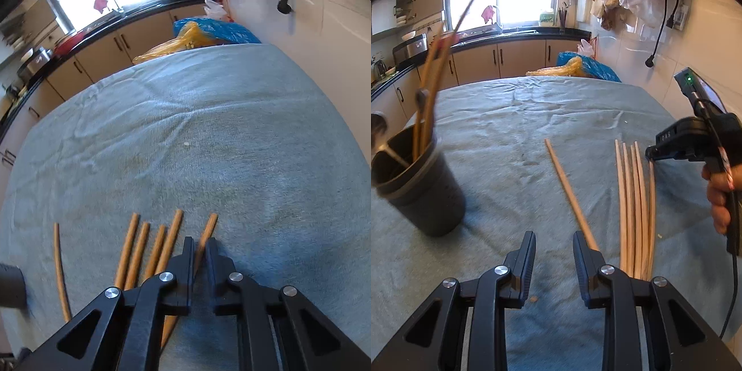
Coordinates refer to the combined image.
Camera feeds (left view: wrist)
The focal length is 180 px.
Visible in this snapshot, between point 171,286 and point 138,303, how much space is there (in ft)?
0.063

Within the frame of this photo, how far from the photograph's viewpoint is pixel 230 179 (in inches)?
5.62

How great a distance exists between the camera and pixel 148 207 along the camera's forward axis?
0.151 metres

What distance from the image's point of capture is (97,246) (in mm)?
148

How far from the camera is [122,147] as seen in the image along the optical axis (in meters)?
0.191

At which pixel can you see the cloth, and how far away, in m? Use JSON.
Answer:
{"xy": [228, 142], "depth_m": 0.158}

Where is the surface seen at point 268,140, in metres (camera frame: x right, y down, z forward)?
(0.078, -0.043, 0.149)

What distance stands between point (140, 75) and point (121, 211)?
252 mm

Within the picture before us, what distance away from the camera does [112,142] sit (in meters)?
0.199

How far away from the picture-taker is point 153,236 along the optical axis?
13.9 centimetres

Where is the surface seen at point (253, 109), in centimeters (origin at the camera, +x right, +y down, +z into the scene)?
(7.3, -8.4, 16.9)

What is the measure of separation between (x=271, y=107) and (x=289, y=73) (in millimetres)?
102

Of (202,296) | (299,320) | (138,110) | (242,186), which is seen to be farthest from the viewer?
(138,110)

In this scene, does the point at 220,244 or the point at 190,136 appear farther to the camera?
the point at 190,136

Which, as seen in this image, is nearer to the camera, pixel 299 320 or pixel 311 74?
pixel 299 320

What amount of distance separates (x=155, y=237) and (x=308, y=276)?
12.7cm

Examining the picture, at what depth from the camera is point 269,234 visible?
11.7cm

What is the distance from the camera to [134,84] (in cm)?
25.6
